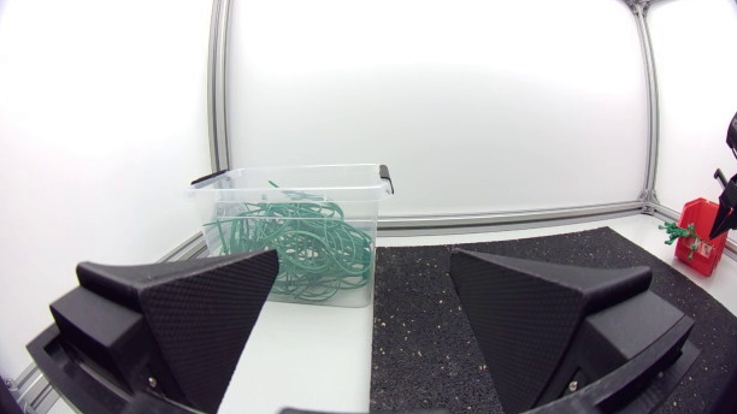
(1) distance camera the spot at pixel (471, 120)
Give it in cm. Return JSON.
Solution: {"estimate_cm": 57.8}
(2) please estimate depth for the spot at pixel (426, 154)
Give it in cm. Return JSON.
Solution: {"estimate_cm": 60.5}
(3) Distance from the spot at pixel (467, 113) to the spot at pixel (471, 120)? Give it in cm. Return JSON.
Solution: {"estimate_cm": 1.9}
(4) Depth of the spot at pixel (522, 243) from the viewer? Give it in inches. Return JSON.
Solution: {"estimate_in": 19.5}
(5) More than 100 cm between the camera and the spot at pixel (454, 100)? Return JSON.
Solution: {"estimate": false}
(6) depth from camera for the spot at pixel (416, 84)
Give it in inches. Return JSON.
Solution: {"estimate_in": 22.0}
